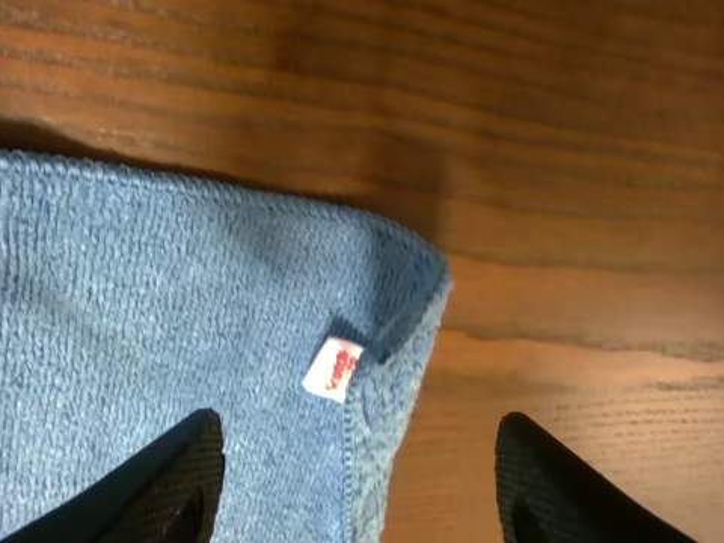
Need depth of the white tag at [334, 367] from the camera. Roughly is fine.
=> 14 centimeters
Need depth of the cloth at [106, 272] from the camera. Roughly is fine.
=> 12 centimeters
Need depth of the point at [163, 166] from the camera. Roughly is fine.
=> 12 centimeters
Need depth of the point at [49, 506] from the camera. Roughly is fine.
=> 14 centimeters
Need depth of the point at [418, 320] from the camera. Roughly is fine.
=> 14 centimeters
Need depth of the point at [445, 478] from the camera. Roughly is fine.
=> 18 centimeters
